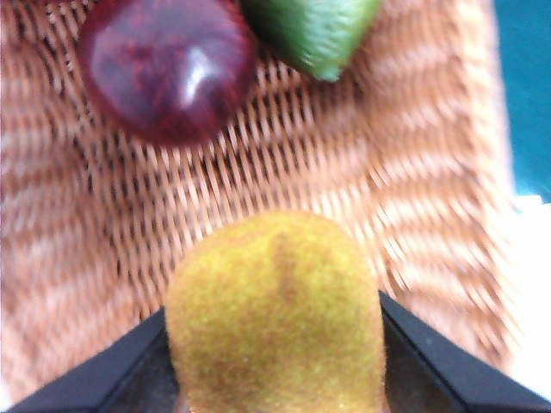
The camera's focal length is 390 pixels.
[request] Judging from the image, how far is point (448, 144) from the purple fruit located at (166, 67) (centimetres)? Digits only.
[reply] 10.4
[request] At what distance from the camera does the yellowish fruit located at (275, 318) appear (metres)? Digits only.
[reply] 0.081
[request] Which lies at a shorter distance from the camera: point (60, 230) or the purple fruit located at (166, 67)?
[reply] purple fruit located at (166, 67)
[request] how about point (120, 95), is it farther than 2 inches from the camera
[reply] yes
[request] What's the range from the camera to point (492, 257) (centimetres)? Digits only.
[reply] 14.9
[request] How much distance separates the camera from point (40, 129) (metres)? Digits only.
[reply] 0.170
